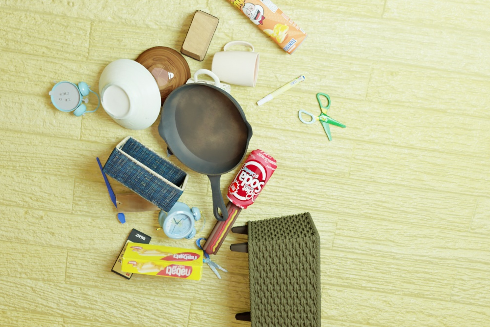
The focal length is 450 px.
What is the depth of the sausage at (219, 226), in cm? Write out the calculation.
Opposite edges: (235, 205), (207, 253)
True size across the line of sight ≈ 14.4 cm
Apparent size = √((235 - 207)² + (253 - 205)²) = 56 px
Depth = focal length · true size / apparent size = 450 · 14.4 / 56 = 115.7 cm
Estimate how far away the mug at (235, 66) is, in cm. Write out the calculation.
Opposite edges: (211, 64), (258, 64)
True size across the line of sight ≈ 11.3 cm
Apparent size = 258 - 211 = 47 px
Depth = focal length · true size / apparent size = 450 · 11.3 / 47 = 108.2 cm
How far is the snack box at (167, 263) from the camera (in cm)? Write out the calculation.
Opposite edges: (122, 256), (202, 265)
True size across the line of sight ≈ 20.4 cm
Apparent size = √((202 - 122)² + (265 - 256)²) = 81 px
Depth = focal length · true size / apparent size = 450 · 20.4 / 81 = 113.3 cm
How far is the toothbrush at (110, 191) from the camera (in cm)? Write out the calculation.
Opposite edges: (98, 157), (122, 223)
True size across the line of sight ≈ 18.2 cm
Apparent size = √((122 - 98)² + (223 - 157)²) = 70 px
Depth = focal length · true size / apparent size = 450 · 18.2 / 70 = 117.0 cm
